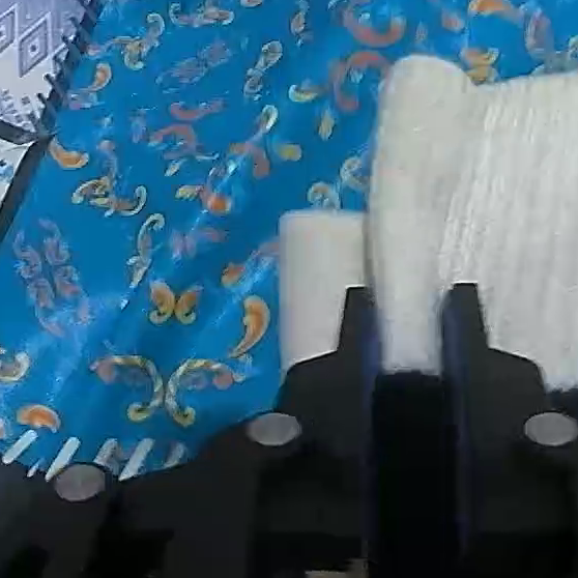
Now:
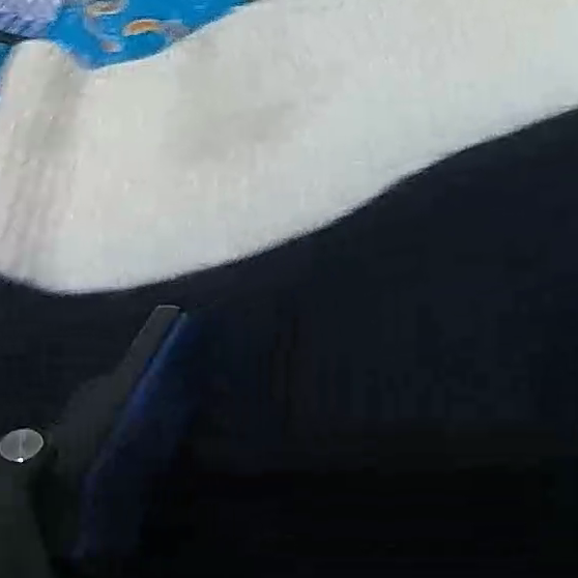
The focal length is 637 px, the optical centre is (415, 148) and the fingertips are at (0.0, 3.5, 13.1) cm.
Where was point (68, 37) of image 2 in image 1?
[404, 1]
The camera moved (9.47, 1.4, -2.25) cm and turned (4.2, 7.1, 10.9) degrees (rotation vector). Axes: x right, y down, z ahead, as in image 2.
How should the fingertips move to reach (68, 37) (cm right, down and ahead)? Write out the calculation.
In image 1: (404, 1)
Lens distortion: too large to triangulate
Depth by eye ~ 21.1 cm
Right of the camera ~ -13.0 cm
Down from the camera ~ -4.1 cm
Offset = (right, down, depth) - fingertips = (-13.0, -4.1, 21.1) - (0.0, 3.5, 13.1) = (-13.0, -7.6, 8.0) cm
Between the fingers? no
